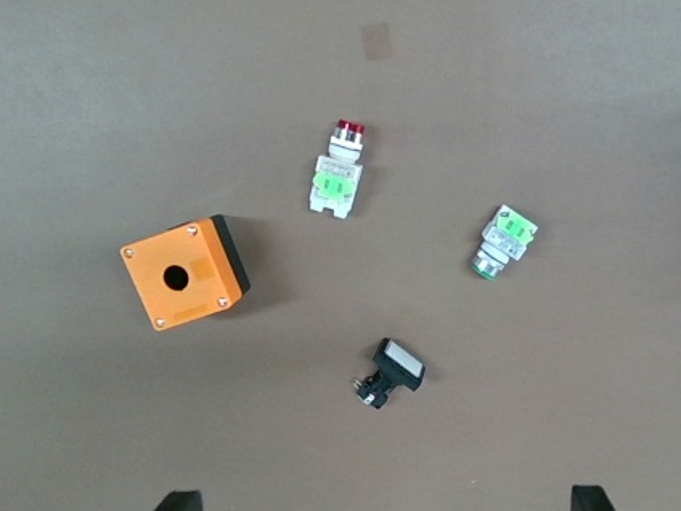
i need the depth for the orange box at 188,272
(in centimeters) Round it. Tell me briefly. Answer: The estimated depth of the orange box at 188,272 from the camera is 52 cm.
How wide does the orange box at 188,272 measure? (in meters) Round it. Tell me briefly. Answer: Side to side, the width of the orange box at 188,272 is about 0.09 m.
